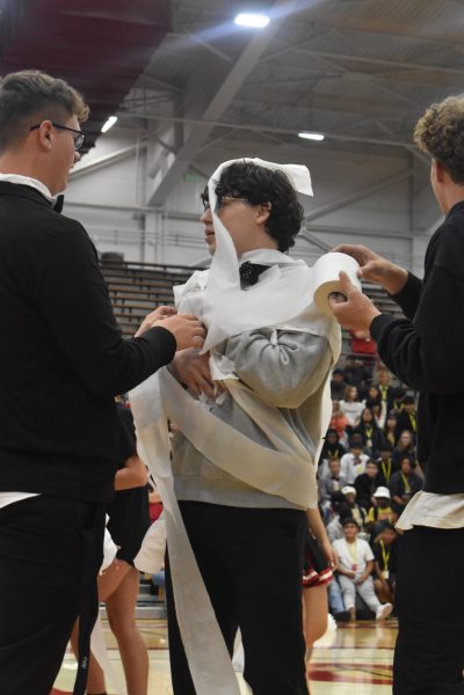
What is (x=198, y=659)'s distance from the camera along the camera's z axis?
258cm

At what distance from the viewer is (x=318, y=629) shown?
485 centimetres

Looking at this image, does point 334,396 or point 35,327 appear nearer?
point 35,327

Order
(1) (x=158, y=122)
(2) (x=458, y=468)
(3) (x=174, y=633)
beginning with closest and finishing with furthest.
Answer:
(2) (x=458, y=468) → (3) (x=174, y=633) → (1) (x=158, y=122)

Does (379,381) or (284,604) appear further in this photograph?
(379,381)

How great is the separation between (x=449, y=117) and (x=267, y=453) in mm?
970

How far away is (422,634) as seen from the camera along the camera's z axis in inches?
86.0

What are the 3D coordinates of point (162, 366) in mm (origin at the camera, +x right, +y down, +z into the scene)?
(-187, 52, 2621)

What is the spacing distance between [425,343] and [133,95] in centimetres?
1796

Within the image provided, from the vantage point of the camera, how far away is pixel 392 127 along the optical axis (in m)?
20.3

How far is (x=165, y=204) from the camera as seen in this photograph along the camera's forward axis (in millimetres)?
21016

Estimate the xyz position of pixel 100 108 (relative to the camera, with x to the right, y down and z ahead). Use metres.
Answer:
(-1.88, -3.42, 13.84)

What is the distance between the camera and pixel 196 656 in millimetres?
2584

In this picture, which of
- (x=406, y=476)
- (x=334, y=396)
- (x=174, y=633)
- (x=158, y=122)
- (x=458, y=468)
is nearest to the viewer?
(x=458, y=468)

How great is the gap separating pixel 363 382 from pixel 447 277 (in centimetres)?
1531

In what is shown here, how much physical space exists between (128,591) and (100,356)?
7.62 feet

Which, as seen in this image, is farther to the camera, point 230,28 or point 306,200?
point 306,200

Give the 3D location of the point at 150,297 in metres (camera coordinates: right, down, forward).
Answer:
(-1.63, -1.00, 19.31)

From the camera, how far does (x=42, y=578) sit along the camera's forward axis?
7.21ft

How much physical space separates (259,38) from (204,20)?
177 cm

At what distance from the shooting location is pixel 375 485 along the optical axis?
1394 centimetres

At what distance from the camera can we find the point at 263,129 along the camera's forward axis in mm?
18500

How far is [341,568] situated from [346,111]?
434 inches
